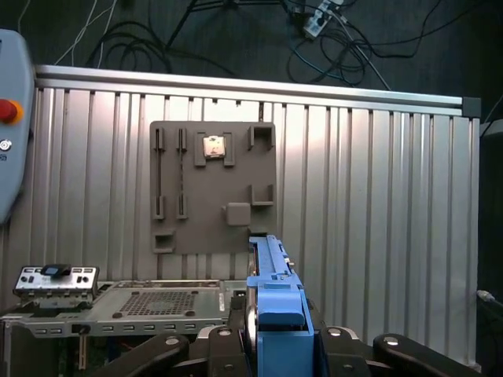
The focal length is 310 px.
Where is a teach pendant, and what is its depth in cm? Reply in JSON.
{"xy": [12, 118], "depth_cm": 45.5}
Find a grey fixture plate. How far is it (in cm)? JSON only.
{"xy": [213, 188], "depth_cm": 51.3}
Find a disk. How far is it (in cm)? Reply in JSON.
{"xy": [271, 276], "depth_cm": 14.2}
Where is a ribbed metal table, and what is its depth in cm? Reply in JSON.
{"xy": [377, 196], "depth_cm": 55.6}
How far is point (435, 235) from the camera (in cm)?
56.7
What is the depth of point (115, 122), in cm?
51.1
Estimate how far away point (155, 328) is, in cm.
33.9
